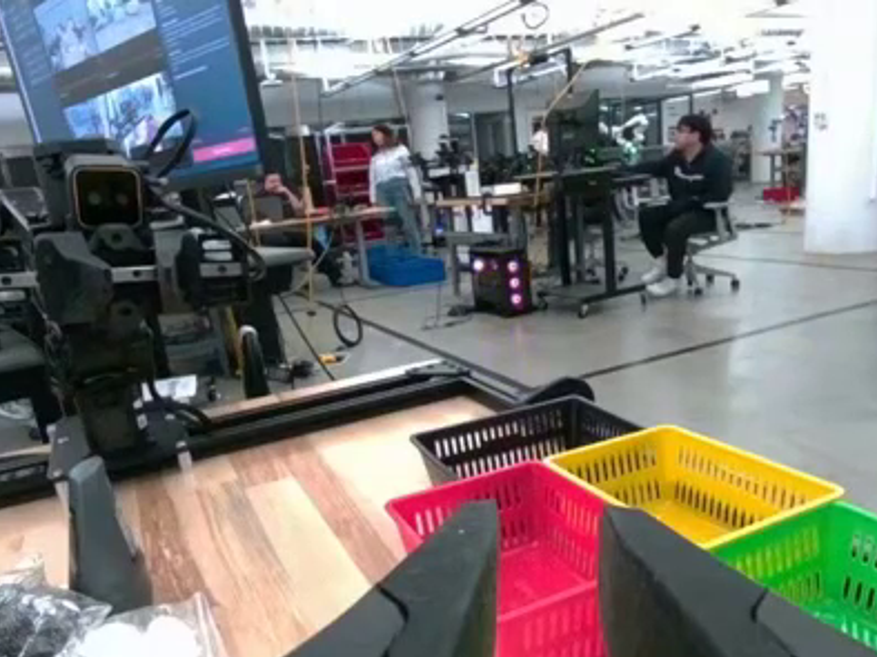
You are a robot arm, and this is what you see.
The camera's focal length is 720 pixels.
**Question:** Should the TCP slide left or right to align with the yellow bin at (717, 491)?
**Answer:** right

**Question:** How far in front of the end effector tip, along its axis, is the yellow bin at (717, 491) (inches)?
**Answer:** roughly 13.4 inches

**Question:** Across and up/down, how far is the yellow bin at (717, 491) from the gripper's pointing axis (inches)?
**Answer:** right 5.8 inches; down 6.7 inches

